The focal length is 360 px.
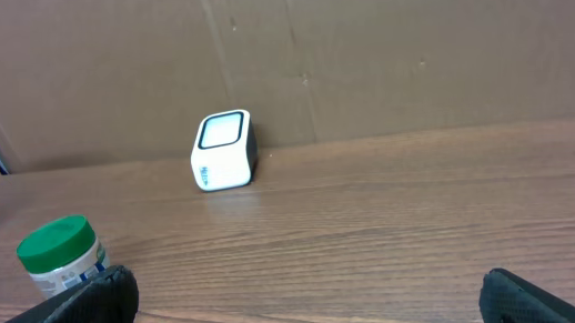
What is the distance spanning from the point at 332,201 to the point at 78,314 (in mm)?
408

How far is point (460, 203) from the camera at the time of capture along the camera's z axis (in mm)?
401

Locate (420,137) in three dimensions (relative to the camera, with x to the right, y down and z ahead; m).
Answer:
(0.219, -0.040, 0.579)

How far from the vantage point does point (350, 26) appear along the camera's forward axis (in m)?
0.551

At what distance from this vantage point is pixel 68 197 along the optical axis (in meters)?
0.705

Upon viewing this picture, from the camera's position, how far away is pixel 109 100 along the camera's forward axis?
0.760 meters

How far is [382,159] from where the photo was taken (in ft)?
1.769

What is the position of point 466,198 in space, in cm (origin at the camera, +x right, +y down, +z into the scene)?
(20.9, 4.3, 40.7)

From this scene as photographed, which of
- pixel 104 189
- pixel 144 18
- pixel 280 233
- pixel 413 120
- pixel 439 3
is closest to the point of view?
pixel 280 233

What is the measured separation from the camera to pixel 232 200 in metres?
0.539

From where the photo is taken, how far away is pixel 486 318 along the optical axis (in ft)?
0.297

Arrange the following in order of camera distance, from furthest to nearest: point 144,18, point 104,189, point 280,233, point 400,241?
point 104,189, point 144,18, point 280,233, point 400,241

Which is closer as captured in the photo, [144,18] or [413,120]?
[413,120]

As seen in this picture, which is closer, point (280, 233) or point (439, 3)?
point (280, 233)

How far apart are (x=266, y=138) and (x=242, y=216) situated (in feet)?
0.766

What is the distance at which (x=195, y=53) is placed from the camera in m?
0.649

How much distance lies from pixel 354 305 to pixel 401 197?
0.567ft

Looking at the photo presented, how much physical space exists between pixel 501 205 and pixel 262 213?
0.943 ft

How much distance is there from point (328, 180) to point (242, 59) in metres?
0.269

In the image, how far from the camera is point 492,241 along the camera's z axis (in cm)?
33.8

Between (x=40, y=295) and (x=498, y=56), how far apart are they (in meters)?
0.684

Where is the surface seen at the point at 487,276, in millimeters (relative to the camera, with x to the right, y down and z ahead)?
(52, 30, 91)

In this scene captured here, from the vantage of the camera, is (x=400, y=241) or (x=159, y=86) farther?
(x=159, y=86)
